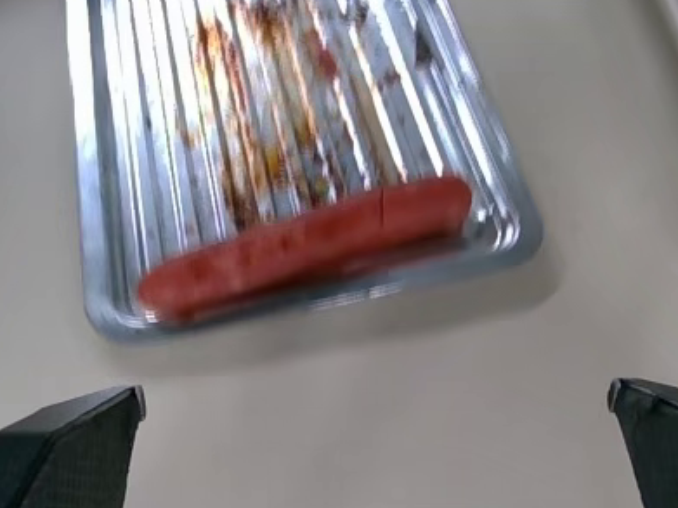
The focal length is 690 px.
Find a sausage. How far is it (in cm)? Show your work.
Position in the image: (309, 245)
Opposite edges: (140, 303), (470, 197)
Apparent span = √((470 - 140)² + (303 - 197)²) = 347 px
Physical span ≈ 10.5 cm
Distance = focal length · physical span / apparent span = 690 · 10.5 / 347 = 20.9 cm
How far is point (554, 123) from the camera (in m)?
0.247
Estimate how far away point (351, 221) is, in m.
0.204
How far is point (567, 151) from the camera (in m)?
0.240
